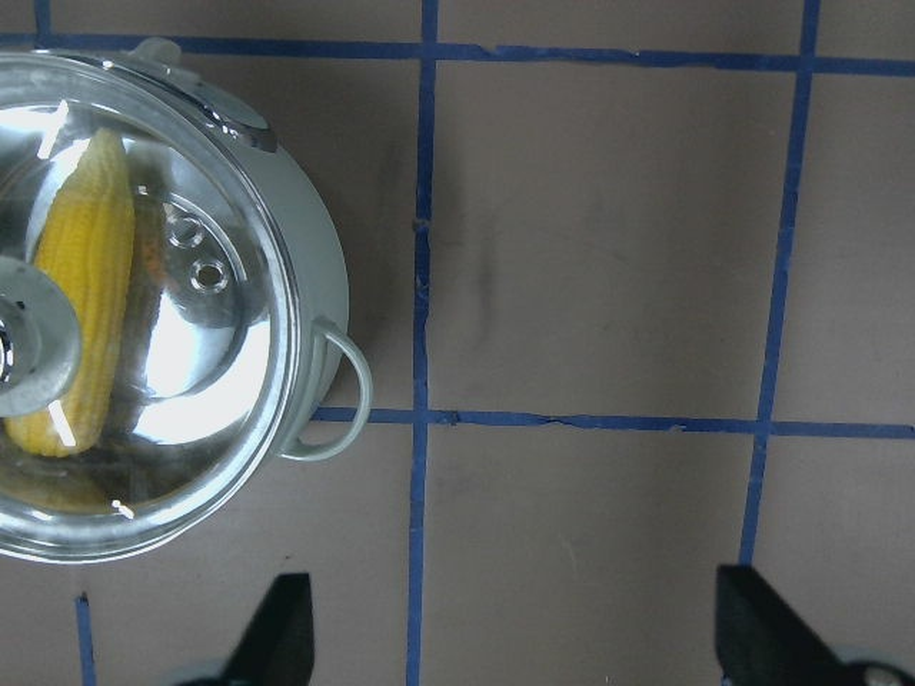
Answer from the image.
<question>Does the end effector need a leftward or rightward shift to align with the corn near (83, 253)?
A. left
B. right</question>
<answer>A.</answer>
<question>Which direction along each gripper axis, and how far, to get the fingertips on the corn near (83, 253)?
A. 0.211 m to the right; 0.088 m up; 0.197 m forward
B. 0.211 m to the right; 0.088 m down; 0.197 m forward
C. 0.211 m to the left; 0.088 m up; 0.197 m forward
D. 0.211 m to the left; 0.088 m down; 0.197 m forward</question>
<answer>C.</answer>
